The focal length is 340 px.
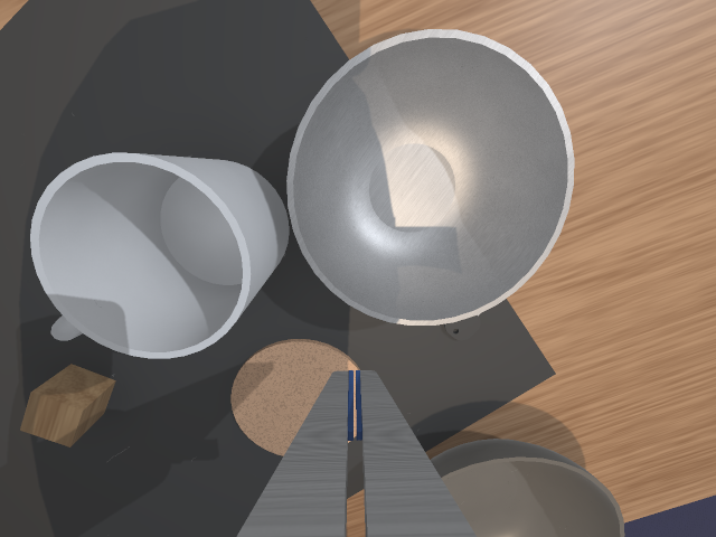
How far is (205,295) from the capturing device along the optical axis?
19.6cm

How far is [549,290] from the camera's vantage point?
8.96 inches

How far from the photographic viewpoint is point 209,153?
19.7cm

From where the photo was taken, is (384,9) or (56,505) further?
(56,505)

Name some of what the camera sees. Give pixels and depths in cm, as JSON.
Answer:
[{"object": "bowl", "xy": [430, 177], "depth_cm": 20.0}, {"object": "cube", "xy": [67, 405], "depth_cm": 20.7}, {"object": "coaster", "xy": [284, 389], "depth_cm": 23.9}, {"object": "mug", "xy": [156, 250], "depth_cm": 19.6}]

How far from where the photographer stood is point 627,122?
0.199 metres

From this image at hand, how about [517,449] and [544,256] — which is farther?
[517,449]

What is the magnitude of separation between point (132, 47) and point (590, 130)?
0.263m

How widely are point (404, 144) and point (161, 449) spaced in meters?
0.281

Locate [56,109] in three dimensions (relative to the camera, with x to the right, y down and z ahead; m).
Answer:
(-0.169, -0.089, 0.188)

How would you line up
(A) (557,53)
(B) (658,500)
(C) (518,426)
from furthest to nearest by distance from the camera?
(B) (658,500) → (C) (518,426) → (A) (557,53)

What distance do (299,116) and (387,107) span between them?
5.1cm

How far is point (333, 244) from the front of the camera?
188mm

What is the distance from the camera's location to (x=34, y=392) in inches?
8.04

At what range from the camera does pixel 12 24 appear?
176 mm

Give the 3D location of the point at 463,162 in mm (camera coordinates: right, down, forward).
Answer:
(62, -62, 197)

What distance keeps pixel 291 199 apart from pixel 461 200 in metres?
0.106

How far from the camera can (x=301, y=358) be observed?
0.232m
